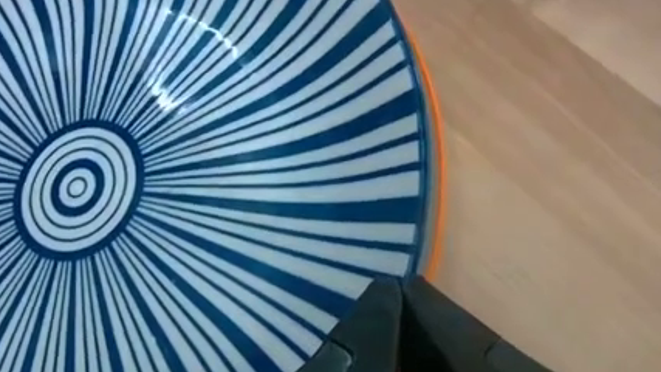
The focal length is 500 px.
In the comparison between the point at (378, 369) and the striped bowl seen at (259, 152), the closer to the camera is the point at (378, 369).
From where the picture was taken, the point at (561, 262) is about 0.124 m away.
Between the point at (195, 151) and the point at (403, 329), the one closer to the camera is the point at (403, 329).
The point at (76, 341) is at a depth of 0.135 m.
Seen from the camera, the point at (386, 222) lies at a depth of 0.122 m.
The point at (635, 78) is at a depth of 0.133 m.
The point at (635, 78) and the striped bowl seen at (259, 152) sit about 0.105 m from each other.
